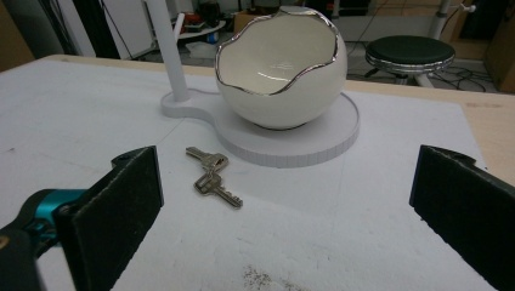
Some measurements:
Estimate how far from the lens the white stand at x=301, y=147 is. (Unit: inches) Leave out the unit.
10.3
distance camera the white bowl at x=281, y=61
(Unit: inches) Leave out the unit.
12.6
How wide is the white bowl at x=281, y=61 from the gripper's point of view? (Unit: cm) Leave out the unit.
12.6
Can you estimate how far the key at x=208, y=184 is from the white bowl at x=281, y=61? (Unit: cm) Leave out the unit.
17.6
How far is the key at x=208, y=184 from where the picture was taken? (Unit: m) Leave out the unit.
0.239
